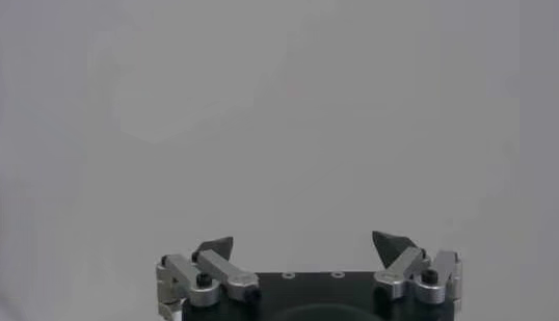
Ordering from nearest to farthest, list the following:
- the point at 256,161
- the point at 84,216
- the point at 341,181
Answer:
the point at 341,181 → the point at 256,161 → the point at 84,216

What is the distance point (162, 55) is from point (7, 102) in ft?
1.501

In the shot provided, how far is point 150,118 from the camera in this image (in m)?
0.649

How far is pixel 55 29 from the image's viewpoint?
2.614ft

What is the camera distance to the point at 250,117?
563 mm

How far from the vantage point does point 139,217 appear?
61.8 centimetres

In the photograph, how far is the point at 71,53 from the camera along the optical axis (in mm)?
765

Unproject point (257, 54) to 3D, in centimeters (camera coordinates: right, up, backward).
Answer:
(-3.7, 17.9, -58.2)

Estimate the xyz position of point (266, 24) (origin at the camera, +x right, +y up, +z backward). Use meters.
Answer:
(-0.022, 0.232, -0.585)

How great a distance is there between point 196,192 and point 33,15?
651 millimetres

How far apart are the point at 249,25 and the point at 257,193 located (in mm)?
293

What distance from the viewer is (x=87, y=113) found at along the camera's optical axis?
71.3 cm

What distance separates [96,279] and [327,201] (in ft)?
1.527

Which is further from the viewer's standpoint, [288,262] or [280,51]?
[280,51]

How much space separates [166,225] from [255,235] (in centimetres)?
17.1

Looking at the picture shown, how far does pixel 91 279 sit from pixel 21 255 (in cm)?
21.8

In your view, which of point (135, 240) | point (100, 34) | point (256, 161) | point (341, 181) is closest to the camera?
point (341, 181)

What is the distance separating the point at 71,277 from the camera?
66.7 cm

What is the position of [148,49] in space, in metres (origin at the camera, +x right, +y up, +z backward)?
(-0.260, 0.220, -0.684)

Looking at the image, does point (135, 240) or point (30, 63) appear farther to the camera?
point (30, 63)

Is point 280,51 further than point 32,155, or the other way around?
point 32,155

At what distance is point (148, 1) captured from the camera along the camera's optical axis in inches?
27.81

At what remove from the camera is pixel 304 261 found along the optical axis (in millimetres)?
490
